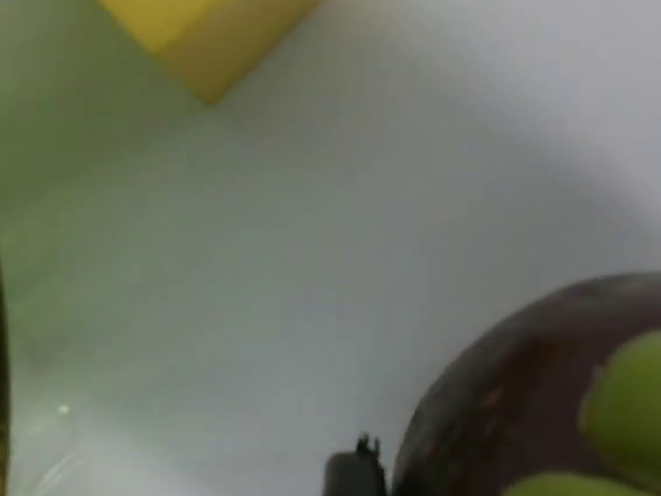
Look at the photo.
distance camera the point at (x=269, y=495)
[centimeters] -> 14.6 cm
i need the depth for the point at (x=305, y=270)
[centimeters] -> 14.7 cm
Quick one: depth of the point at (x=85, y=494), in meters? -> 0.148 m
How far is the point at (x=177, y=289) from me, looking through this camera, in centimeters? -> 14.8 cm
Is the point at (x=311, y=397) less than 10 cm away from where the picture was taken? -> No
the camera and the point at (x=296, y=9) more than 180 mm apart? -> No
